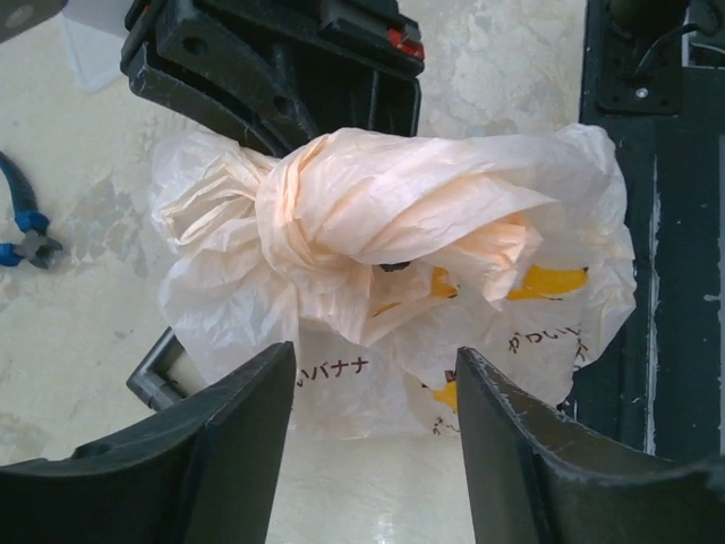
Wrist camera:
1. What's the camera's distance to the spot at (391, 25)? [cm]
19.1 cm.
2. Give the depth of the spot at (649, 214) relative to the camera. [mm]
379 mm.
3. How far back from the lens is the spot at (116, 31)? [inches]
7.6 in.
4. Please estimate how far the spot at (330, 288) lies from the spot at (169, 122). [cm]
38.7 cm.
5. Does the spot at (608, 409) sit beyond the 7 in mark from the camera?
Yes.
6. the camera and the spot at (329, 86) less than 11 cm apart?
No.
